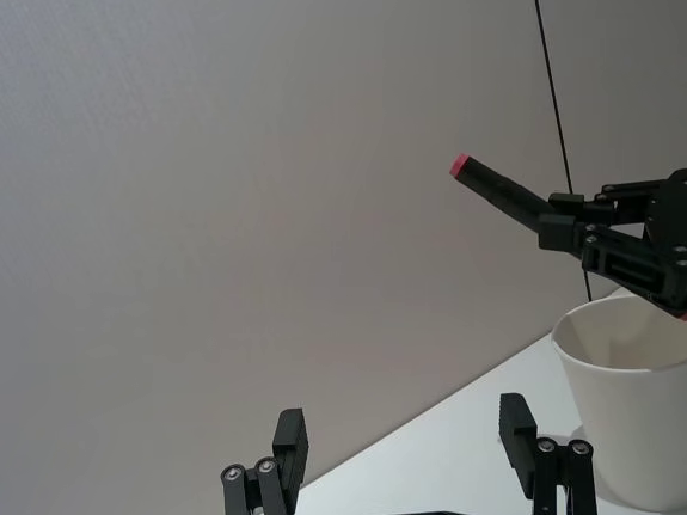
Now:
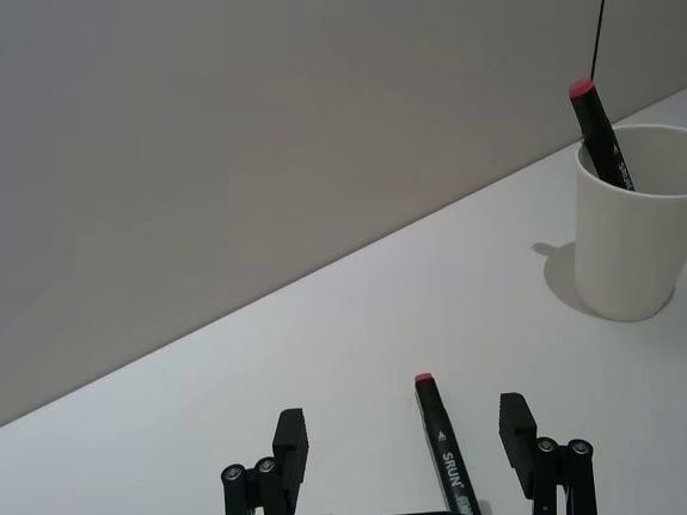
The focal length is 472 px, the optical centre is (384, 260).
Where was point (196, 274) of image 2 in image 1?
[200, 491]
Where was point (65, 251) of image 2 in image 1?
[72, 480]
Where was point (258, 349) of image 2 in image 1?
out of view
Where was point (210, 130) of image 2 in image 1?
[210, 351]
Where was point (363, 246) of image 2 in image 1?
[375, 444]
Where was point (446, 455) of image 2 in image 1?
out of view
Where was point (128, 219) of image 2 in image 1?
[134, 442]
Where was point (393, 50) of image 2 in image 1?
[375, 259]
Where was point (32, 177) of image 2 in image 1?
[49, 413]
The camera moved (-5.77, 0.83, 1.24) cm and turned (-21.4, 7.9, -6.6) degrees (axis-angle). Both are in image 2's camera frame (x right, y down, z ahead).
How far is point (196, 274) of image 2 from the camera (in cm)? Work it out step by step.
Match in image 1: (200, 491)
Lens distortion: small
Corrected for the turn = (200, 491) rotated by (21.4, -7.9, 6.6) degrees = (127, 282)
Disparity in x = 127 - 196 = -69 px
Pixels from centre = 127 - 384 = -257 px
Depth = (focal length · move right - pixels from centre · move ahead) / disparity = (472 · (-5.77) - (-257) · 1.24) / (-69) = (-2723.44 - (-318.68)) / (-69) = -2404.76 / (-69) = 34.9 cm
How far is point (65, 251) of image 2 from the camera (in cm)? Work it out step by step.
Match in image 1: (72, 480)
Lens distortion: small
Corrected for the turn = (72, 480) rotated by (21.4, -7.9, 6.6) degrees = (-12, 261)
Disparity in x = -12 - 65 = -77 px
Pixels from centre = -12 - 384 = -396 px
Depth = (focal length · move right - pixels from centre · move ahead) / disparity = (472 · (-5.77) - (-396) · 1.24) / (-77) = (-2723.44 - (-491.04)) / (-77) = -2232.4 / (-77) = 29.0 cm
